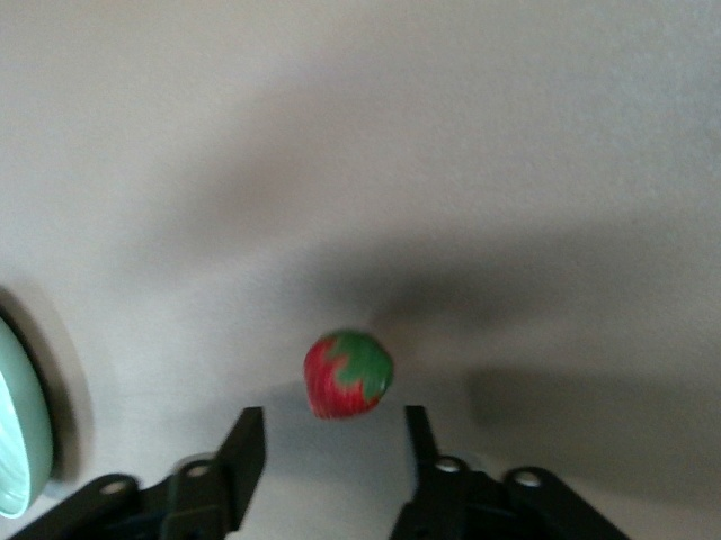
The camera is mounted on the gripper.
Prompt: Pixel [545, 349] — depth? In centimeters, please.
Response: 13.8 cm

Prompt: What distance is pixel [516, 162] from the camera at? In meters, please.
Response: 0.131 m

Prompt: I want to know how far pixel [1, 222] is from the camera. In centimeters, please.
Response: 31.6 cm

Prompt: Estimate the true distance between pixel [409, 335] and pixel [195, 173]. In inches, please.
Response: 4.9 in

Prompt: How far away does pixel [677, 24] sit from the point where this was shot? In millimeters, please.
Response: 106 mm

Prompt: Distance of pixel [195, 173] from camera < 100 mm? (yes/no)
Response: no

